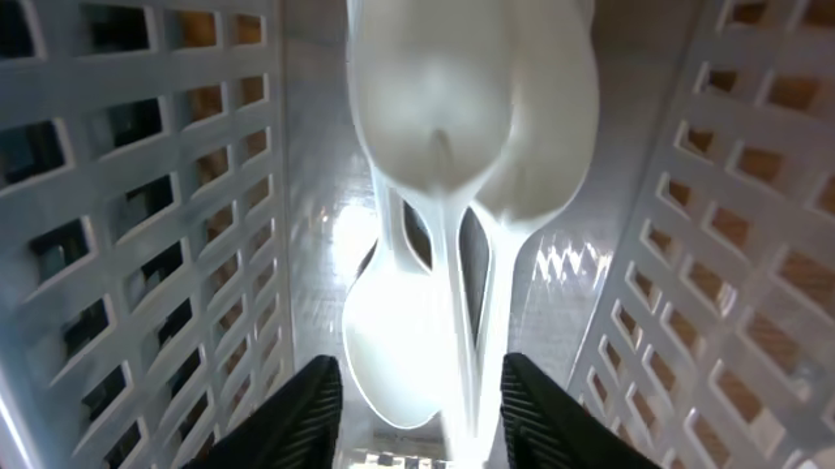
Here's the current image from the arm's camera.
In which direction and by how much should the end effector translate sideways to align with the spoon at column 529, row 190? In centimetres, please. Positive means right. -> +3.0
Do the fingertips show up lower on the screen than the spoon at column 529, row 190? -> yes
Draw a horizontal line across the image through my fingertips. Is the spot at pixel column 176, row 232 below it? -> no
